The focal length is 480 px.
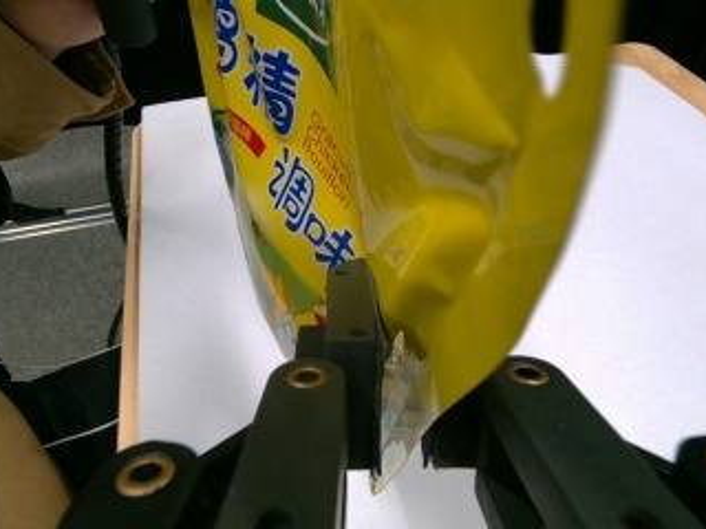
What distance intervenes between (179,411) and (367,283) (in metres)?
0.210

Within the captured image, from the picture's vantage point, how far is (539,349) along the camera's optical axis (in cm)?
28.7

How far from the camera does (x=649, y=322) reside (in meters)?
0.298

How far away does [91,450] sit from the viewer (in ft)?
1.060

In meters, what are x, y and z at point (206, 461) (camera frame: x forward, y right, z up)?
(0.060, -0.019, -0.025)

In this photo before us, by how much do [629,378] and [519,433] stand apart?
0.841 feet

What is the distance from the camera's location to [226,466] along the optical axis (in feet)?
0.207

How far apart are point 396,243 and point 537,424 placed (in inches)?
1.37

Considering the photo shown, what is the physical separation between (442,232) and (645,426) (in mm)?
250

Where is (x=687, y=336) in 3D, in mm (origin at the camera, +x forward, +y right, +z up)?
(292, 202, -44)

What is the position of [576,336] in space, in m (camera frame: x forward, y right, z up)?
(0.292, 0.136, -0.044)

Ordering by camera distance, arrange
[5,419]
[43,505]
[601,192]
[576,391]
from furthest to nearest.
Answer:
[601,192] → [5,419] → [43,505] → [576,391]

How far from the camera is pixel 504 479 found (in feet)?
0.233

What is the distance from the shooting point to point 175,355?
28.4 cm

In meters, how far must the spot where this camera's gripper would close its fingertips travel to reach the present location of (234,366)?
0.191

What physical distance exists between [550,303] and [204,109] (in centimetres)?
34.9

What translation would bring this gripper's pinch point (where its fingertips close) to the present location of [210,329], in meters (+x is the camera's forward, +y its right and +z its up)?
(0.184, -0.095, -0.034)

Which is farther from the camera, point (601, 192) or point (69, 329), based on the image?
point (69, 329)

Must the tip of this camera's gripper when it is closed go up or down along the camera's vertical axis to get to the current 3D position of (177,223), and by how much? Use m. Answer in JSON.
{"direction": "up", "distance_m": 0.037}

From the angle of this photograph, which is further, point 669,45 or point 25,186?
point 25,186

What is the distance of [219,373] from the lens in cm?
27.6

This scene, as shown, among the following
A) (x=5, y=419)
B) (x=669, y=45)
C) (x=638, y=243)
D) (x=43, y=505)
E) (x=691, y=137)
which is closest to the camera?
(x=43, y=505)

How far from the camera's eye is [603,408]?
0.862ft

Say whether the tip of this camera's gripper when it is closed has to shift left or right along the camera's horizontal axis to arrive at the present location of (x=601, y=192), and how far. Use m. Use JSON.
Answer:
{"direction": "right", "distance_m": 0.186}

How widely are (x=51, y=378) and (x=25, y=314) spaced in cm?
93.6

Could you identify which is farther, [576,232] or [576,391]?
[576,232]

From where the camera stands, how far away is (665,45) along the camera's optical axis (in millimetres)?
1304
